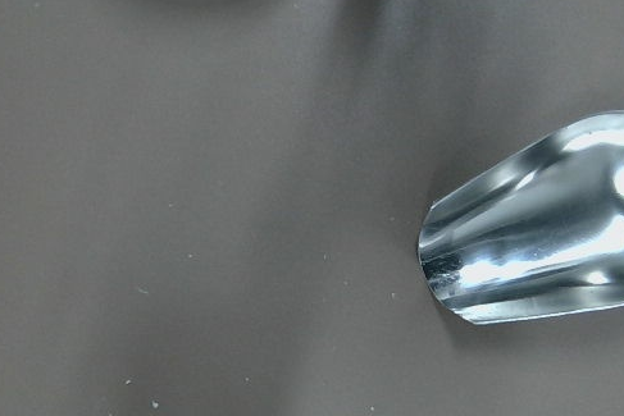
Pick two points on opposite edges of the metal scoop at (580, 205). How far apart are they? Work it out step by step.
True size ≈ 9.7 cm
Opposite edges: (567, 125), (598, 310)
Size in the image = √((598 - 567)² + (310 - 125)²) = 188 px
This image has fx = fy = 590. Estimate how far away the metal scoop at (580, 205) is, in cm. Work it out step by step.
Distance from the camera = focal length × true size / size in the image = 590 × 9.7 / 188 = 30.4 cm
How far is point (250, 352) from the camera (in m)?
0.33
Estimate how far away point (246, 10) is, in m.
0.34
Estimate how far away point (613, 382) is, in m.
0.33
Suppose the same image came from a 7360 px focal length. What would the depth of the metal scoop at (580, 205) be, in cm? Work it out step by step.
Distance from the camera = focal length × true size / size in the image = 7360 × 9.7 / 188 = 379.7 cm
